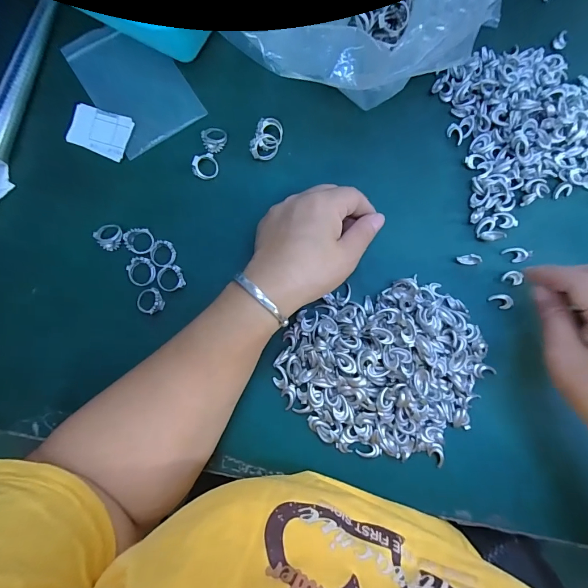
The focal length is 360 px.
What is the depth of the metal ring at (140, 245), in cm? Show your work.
Edge pixels: (123, 240), (155, 240)
True span: about 2.7 cm
Span in pixels = 155 - 123 = 32 px
Distance from the camera = focal length * true span / span in pixels = 360 * 2.7 / 32 = 30.4 cm
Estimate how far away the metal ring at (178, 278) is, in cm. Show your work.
Edge pixels: (156, 283), (182, 273)
True span: about 2.3 cm
Span in pixels = sqrt((182 - 156)^2 + (283 - 273)^2) = 28 px
Distance from the camera = focal length * true span / span in pixels = 360 * 2.3 / 28 = 29.6 cm
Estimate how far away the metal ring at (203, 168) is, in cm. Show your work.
Edge pixels: (191, 166), (219, 166)
True span: about 2.4 cm
Span in pixels = 219 - 191 = 28 px
Distance from the camera = focal length * true span / span in pixels = 360 * 2.4 / 28 = 30.9 cm
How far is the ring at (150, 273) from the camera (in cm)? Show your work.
Edge pixels: (126, 270), (155, 270)
True span: about 2.5 cm
Span in pixels = 155 - 126 = 29 px
Distance from the camera = focal length * true span / span in pixels = 360 * 2.5 / 29 = 31.0 cm
